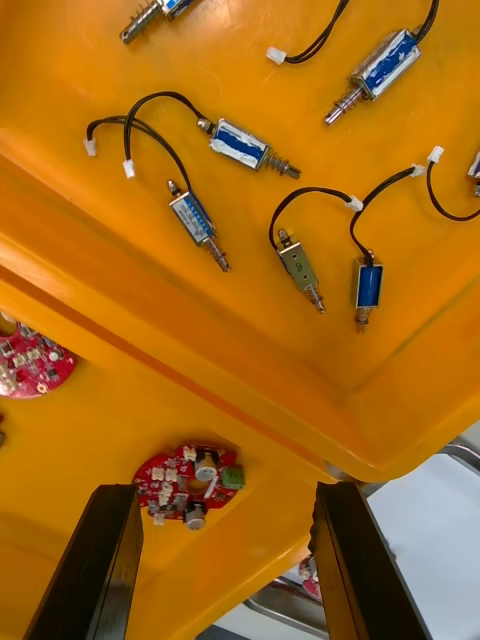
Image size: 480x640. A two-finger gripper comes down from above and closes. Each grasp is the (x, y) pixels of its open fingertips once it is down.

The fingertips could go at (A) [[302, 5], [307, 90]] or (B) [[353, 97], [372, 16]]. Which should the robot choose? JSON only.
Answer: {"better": "A", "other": "misses"}

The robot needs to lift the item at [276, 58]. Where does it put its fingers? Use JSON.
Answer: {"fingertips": [[291, 3], [300, 97]]}

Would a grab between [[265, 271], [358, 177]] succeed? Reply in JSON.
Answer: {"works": true}

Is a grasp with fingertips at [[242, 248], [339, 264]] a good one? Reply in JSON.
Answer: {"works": true}

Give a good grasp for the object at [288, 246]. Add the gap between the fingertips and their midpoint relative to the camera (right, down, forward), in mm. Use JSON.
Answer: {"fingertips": [[275, 285], [349, 175]], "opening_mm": 76, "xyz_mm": [47, -45, 232]}

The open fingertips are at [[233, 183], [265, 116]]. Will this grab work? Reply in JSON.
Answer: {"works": true}

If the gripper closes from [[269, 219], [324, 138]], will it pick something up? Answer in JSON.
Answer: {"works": false, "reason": "blocked"}

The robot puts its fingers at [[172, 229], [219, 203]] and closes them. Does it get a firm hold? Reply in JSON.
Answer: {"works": true}

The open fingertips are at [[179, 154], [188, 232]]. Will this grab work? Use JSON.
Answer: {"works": false, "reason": "too_narrow"}

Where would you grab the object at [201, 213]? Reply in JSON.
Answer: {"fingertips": [[156, 218], [214, 170]]}

